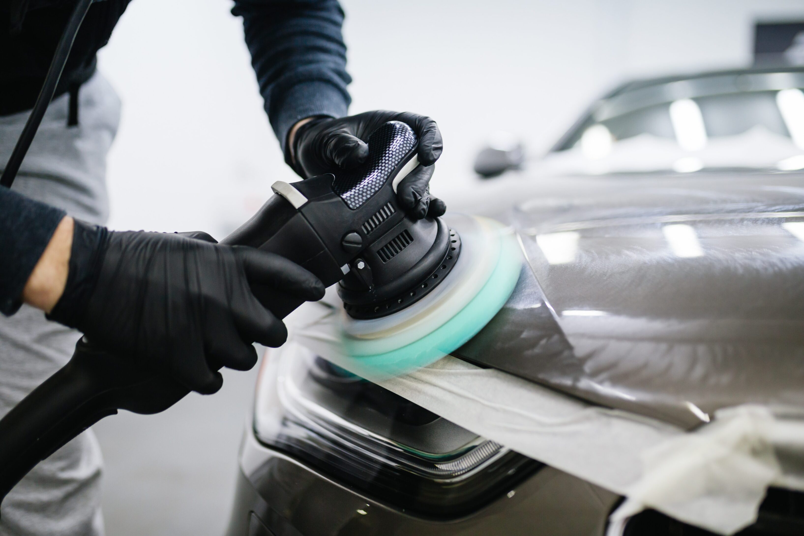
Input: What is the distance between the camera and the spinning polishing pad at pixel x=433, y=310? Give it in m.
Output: 0.448 meters
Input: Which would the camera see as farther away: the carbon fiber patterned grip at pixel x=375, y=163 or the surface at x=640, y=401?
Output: The carbon fiber patterned grip at pixel x=375, y=163
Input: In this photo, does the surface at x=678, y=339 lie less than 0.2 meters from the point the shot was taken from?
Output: No
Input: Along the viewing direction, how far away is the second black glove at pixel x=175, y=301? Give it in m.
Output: 0.406 meters
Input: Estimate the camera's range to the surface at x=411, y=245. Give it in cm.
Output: 46.5 centimeters
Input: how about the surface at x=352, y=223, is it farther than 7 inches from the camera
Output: Yes
